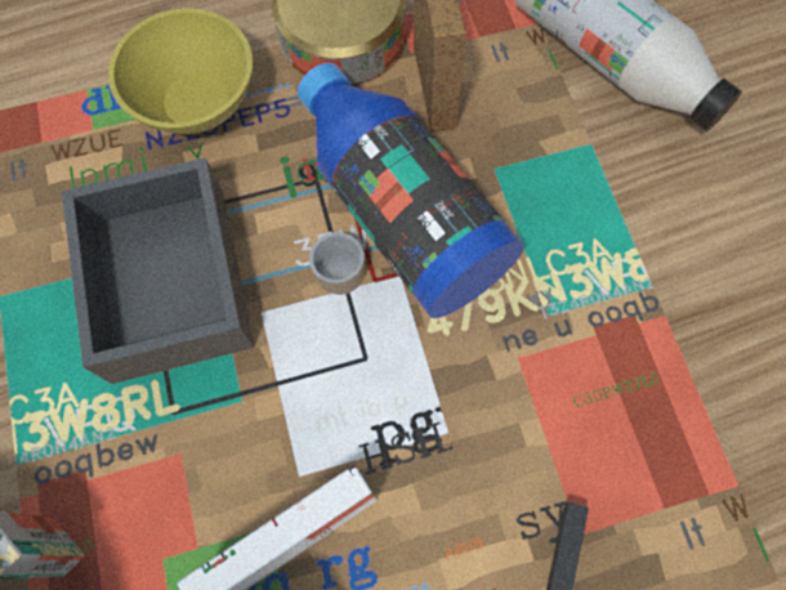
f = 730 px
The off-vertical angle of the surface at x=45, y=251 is 90°.
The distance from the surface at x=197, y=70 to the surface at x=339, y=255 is 16 centimeters.
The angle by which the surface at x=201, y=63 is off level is 50°.
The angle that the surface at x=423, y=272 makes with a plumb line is 37°.
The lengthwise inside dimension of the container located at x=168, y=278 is 9 centimeters.
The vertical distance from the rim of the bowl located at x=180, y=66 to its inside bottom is 3 centimeters.
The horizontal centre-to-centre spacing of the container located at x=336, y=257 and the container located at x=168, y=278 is 10 centimeters.
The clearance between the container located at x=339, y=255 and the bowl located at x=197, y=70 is 9 centimeters.
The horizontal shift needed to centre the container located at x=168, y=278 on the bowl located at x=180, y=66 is 12 centimeters.
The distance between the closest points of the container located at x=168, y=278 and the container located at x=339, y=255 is 4 centimeters.
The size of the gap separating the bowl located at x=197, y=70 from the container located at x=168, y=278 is 2 centimeters.
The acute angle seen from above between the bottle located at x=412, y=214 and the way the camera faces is 31°.
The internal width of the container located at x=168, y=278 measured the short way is 7 centimeters.
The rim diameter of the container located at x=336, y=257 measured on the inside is 3 centimeters.
